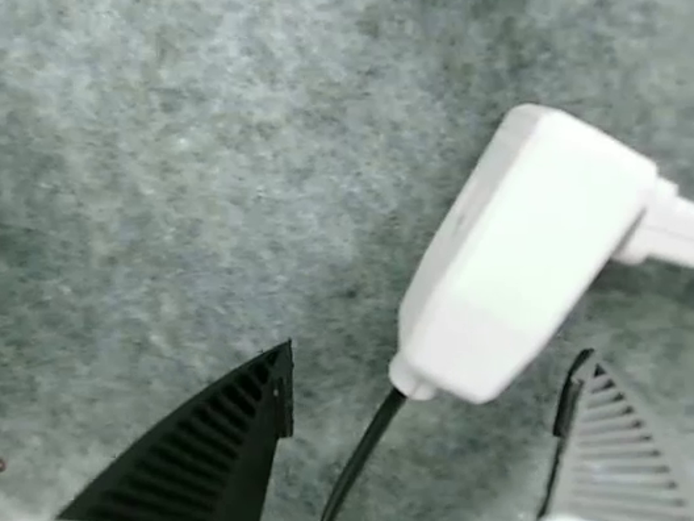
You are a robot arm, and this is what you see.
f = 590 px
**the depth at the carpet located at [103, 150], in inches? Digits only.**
4.7

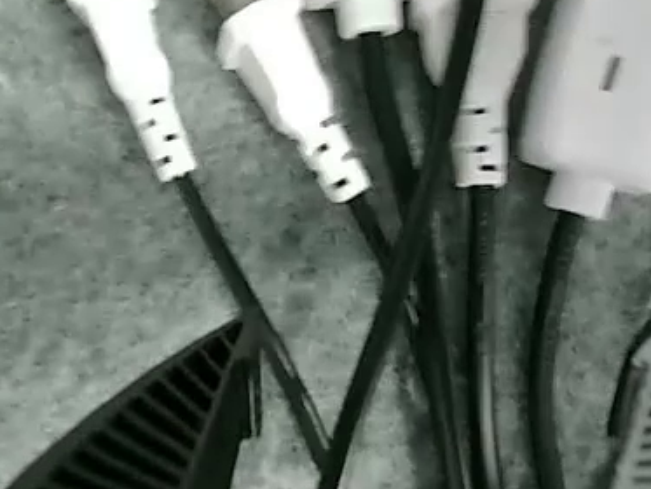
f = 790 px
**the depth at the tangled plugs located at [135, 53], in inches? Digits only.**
5.4

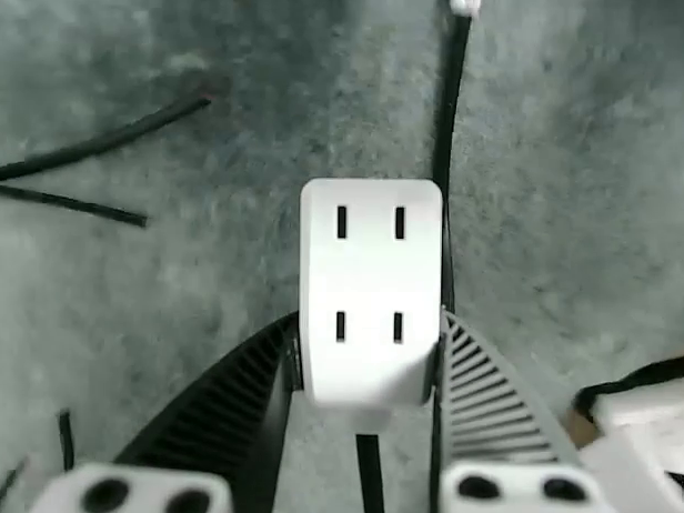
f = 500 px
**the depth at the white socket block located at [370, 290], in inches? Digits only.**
4.6

